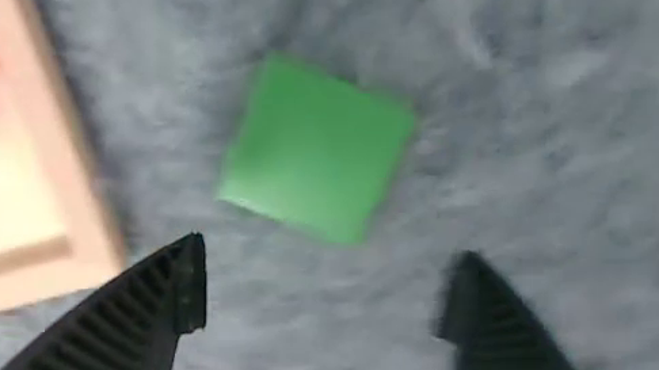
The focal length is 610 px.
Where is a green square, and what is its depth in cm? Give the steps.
Position in the image: (319, 144)
Edges: (241, 123), (390, 179)
Apparent size = sqrt((390 - 241)**2 + (179 - 123)**2) = 159 px
Actual size ~ 3.6 cm
Distance = focal length * actual size / apparent size = 610 * 3.6 / 159 = 13.8 cm
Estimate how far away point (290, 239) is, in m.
0.156
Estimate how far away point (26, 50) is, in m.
0.142
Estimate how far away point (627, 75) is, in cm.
13.9
